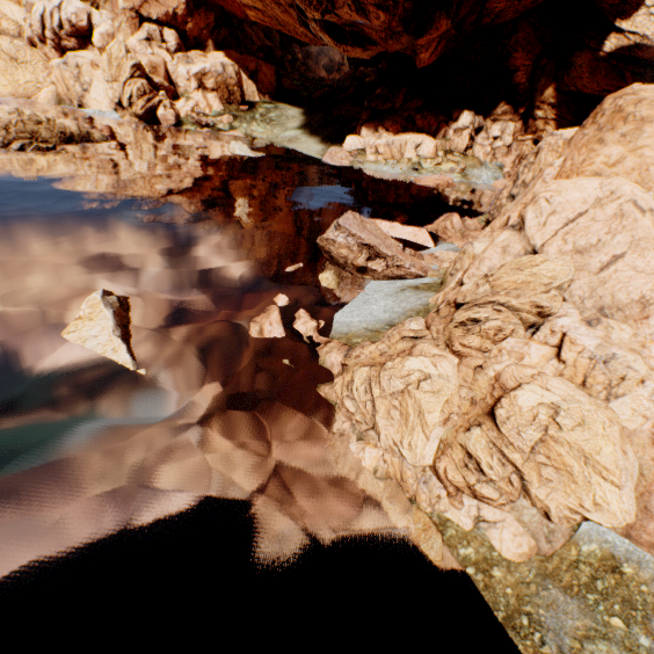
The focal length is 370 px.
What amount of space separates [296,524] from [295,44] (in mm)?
84983

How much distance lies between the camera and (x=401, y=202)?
29.4 metres

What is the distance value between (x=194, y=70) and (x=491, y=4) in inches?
1536

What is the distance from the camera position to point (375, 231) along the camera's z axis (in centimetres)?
1755

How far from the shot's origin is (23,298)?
12.6m

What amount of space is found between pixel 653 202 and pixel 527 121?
152 feet

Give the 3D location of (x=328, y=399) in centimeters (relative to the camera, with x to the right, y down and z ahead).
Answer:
(7, 194, 994)

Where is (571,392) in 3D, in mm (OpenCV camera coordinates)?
(4794, 1284, 7066)

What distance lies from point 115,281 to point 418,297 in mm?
11359

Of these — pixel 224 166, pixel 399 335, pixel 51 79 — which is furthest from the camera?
pixel 51 79

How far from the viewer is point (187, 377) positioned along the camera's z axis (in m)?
10.2

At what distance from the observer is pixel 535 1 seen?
36.9m

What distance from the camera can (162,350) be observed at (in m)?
11.0

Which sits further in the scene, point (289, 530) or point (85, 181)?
point (85, 181)

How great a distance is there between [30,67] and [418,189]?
62.5m

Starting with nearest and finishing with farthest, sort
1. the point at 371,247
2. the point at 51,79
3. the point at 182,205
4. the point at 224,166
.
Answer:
the point at 371,247, the point at 182,205, the point at 224,166, the point at 51,79

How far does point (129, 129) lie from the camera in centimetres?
4392

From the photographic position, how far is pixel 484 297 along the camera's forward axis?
8.56 meters

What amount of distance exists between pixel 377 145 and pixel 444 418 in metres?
40.9

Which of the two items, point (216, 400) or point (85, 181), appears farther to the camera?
point (85, 181)

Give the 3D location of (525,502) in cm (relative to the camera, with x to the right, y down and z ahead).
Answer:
(363, 320, 661)

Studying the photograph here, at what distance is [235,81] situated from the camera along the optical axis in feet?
180

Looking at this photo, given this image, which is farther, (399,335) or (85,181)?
(85,181)
